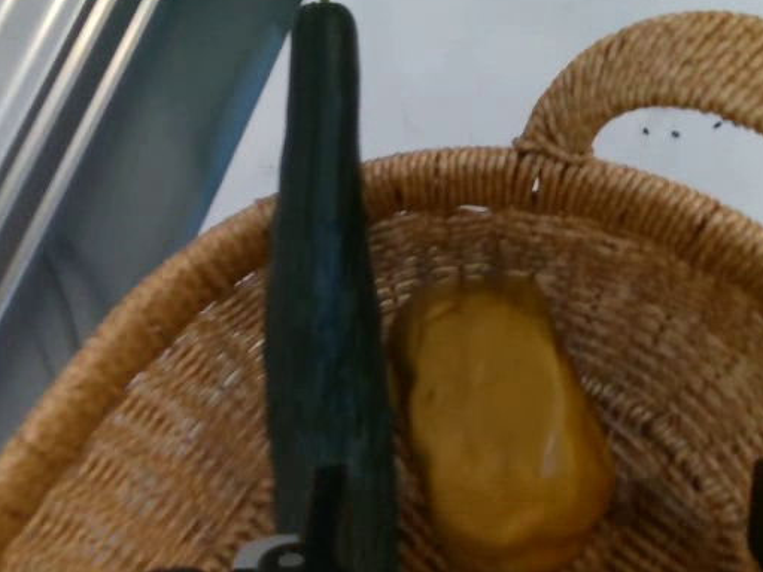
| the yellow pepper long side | 9 centimeters |
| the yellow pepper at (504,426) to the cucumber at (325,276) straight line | 7 centimeters |
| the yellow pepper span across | 5 centimeters |
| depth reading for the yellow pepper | 25 centimeters |
